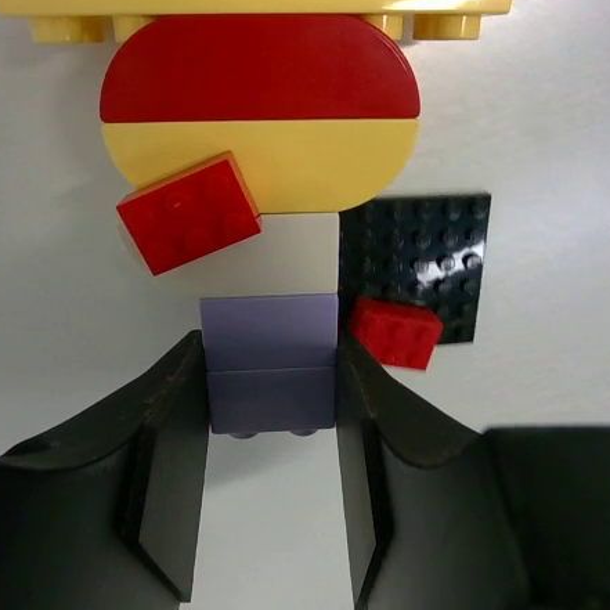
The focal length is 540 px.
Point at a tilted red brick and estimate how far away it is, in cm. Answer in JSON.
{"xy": [190, 212], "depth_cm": 10.4}
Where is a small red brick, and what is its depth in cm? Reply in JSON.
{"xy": [394, 332], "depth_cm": 15.3}
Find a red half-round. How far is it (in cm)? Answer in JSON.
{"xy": [259, 68], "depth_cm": 10.3}
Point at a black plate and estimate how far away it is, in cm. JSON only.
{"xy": [432, 257], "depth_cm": 15.7}
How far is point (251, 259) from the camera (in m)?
0.120
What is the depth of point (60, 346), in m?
0.158
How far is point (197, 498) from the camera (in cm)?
11.8
